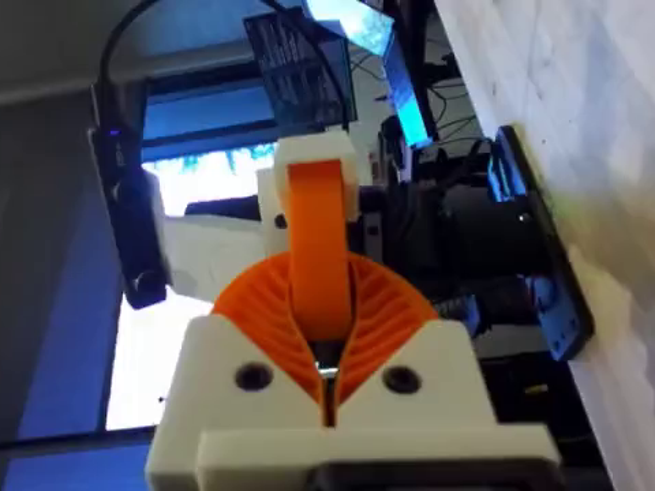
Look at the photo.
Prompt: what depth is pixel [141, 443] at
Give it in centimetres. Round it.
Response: 229 centimetres.

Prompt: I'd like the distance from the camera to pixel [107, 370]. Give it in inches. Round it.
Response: 96 inches.

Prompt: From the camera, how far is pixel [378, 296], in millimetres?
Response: 148 millimetres.

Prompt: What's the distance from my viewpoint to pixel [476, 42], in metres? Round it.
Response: 0.53 metres.

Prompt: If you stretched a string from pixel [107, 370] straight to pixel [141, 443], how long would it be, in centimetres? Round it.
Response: 40 centimetres.

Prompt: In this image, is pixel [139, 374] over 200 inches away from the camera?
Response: No.

